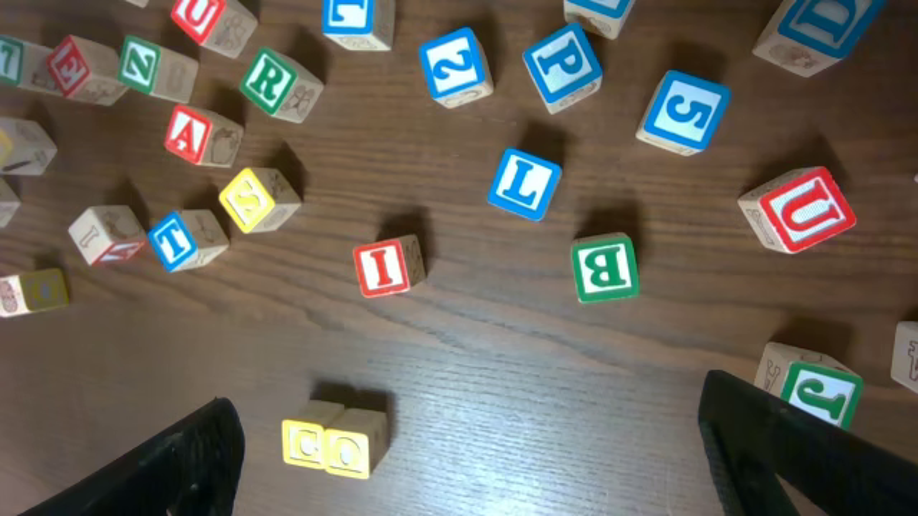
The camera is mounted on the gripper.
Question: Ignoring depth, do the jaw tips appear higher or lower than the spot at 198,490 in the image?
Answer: Higher.

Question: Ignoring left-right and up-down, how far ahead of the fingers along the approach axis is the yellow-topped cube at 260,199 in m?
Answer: 0.195m.

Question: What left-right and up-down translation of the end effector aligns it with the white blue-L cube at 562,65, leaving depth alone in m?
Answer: 0.052m to the right; 0.062m up.

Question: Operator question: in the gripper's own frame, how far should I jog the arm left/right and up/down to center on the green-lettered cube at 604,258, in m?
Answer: 0.074m to the right; 0.026m down.

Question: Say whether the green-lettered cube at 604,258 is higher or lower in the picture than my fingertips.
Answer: Higher.

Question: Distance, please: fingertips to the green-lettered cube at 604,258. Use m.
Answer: 0.159m.

